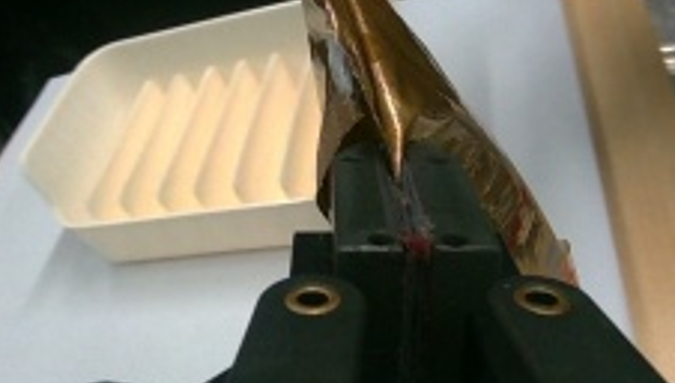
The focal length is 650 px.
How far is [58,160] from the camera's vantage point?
421 millimetres

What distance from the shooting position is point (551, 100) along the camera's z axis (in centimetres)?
42.4

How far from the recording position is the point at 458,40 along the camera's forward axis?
1.642 feet

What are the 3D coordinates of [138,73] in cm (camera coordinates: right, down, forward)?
(-14.6, -8.7, 47.3)

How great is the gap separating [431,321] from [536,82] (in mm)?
390

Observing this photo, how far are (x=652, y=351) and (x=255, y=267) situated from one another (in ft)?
0.73

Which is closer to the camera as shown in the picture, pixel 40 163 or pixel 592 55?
pixel 40 163

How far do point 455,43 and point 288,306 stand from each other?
0.46 m

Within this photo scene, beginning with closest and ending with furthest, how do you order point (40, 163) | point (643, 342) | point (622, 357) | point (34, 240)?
point (622, 357) < point (643, 342) < point (40, 163) < point (34, 240)

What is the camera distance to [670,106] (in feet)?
1.36

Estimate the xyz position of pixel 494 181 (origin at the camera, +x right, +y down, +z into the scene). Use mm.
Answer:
(33, -2, 136)

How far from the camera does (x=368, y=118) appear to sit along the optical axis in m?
0.12

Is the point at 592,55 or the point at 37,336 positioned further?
the point at 592,55

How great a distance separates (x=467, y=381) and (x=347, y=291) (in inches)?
0.81

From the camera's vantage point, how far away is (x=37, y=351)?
0.41 m

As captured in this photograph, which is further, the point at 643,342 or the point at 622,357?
the point at 643,342

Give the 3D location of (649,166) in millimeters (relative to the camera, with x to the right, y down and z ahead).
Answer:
(186, -15, 388)

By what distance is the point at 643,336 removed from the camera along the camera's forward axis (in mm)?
320

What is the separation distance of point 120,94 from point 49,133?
2.79 inches

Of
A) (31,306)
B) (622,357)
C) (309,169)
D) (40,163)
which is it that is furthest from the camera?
(31,306)

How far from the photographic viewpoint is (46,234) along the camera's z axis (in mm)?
492

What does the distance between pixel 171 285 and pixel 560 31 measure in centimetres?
32.6

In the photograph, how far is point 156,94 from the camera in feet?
1.54
